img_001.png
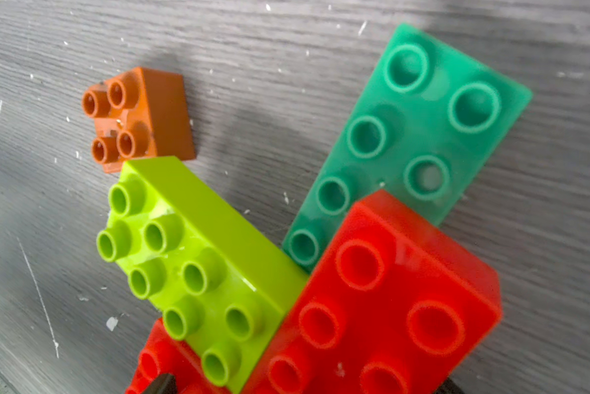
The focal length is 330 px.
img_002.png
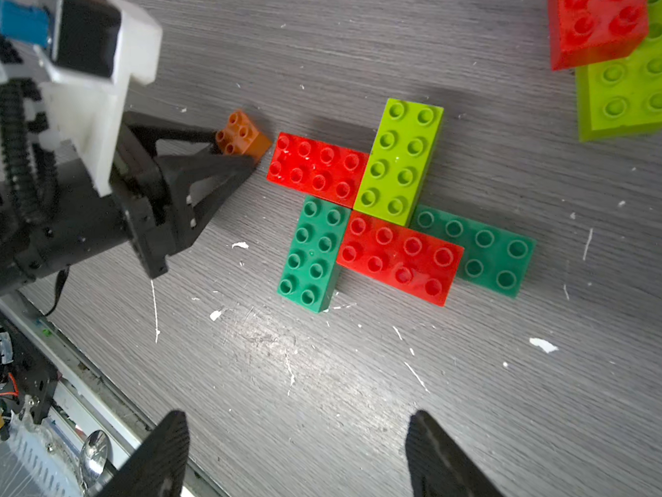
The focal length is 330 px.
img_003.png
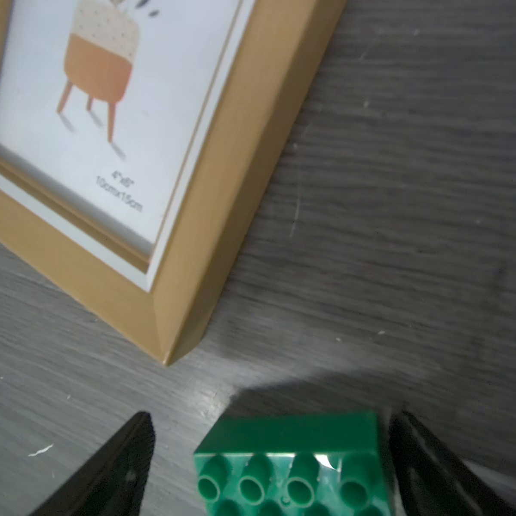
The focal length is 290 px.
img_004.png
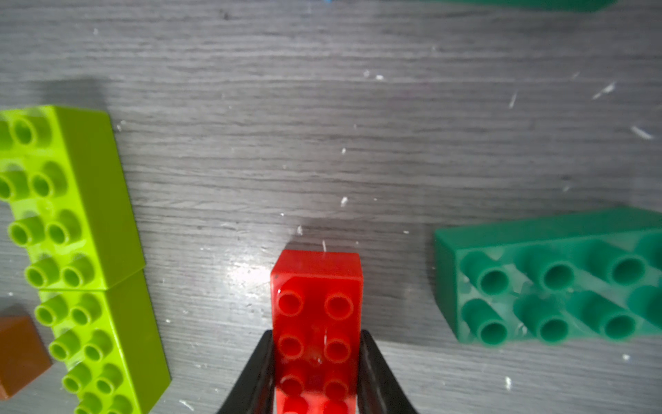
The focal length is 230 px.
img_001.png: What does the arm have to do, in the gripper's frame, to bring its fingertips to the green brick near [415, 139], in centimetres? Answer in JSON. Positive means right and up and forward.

{"right_cm": 2.4, "up_cm": 6.5, "forward_cm": 1.1}

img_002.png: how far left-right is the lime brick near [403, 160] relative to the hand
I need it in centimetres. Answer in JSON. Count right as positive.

{"right_cm": 5.5}

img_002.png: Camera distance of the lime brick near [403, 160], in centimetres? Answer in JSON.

{"estimate_cm": 18.6}

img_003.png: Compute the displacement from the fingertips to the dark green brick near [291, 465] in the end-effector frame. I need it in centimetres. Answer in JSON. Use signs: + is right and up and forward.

{"right_cm": 0.4, "up_cm": -0.6, "forward_cm": -0.8}

